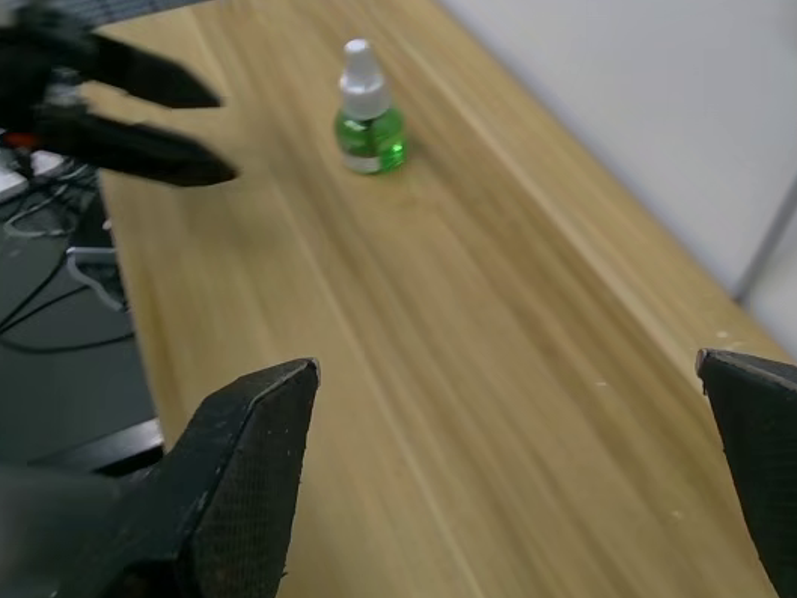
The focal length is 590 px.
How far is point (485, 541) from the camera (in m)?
0.246
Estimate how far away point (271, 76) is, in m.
0.450
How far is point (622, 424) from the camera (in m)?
0.278
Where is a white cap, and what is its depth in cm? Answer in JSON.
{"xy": [362, 80], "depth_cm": 34.1}
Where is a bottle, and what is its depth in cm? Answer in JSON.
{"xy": [368, 124], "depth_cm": 35.6}
